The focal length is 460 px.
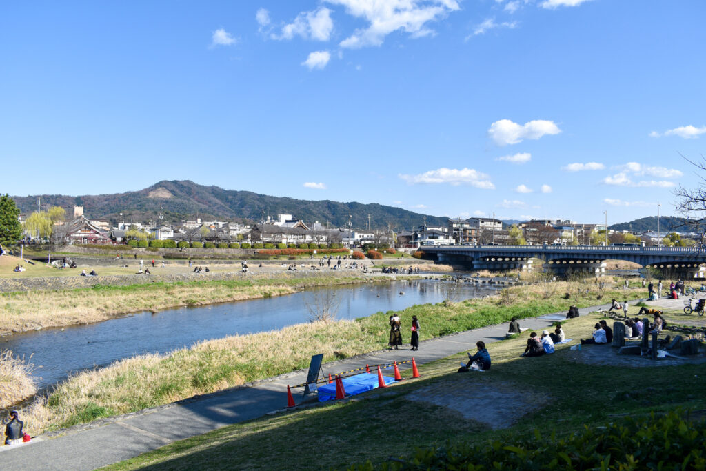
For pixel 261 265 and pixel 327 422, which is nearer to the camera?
pixel 327 422

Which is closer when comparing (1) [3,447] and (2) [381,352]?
(1) [3,447]

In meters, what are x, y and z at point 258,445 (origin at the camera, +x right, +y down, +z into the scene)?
(-1.73, 3.83, 8.34)

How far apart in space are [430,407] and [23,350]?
72.0ft

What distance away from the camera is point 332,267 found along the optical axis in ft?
222

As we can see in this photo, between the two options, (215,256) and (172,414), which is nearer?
(172,414)

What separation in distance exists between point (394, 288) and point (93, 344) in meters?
38.3

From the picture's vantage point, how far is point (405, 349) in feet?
58.6

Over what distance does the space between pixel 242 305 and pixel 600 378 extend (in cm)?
3290

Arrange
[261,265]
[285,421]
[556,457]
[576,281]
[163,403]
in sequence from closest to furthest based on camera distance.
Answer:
[556,457] → [285,421] → [163,403] → [576,281] → [261,265]

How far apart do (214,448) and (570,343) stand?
1254cm

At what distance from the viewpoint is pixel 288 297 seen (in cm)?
4628

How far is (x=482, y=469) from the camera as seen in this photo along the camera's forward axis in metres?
4.45

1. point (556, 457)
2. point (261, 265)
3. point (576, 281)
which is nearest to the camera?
point (556, 457)

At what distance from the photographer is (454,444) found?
18.1ft

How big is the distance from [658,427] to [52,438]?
11.5 meters

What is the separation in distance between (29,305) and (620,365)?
114ft

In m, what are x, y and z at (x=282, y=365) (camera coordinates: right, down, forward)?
(-2.53, 4.67, 16.39)

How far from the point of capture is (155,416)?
11.6 meters

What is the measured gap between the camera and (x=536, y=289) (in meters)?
40.2

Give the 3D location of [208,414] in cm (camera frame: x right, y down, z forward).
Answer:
(-368, 457, 1166)

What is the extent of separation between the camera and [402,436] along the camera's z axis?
8.16 m

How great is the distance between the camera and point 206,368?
621 inches
